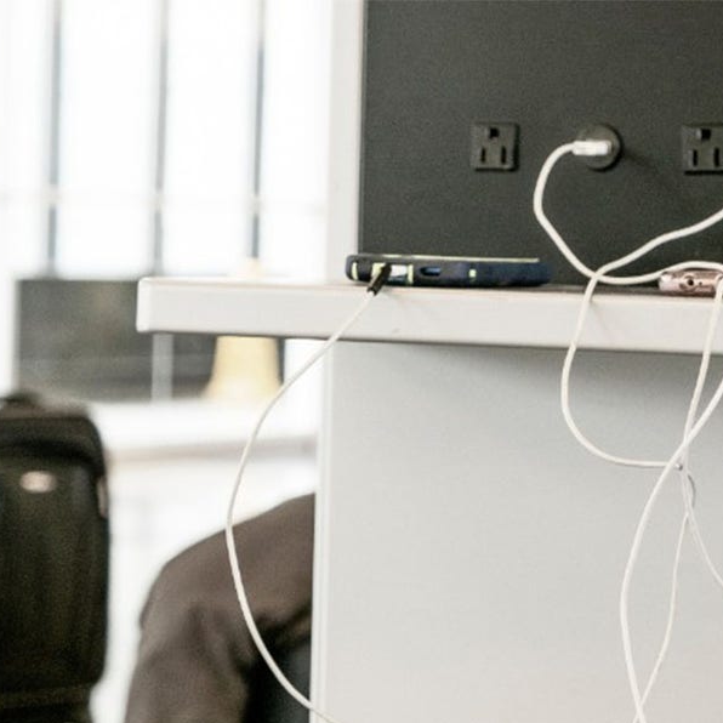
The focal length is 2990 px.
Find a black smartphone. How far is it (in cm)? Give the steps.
Location: (448, 269)
Endpoints: (347, 267), (550, 274)
Size in the image = sqrt((550 - 347)^2 + (274 - 267)^2) = 203 px
True size ≈ 16.0 cm
Depth = focal length * true size / size in the image = 2990 * 16.0 / 203 = 235.7 cm
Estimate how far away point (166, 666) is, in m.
2.77
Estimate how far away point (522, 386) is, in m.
2.51
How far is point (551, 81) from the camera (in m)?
2.49
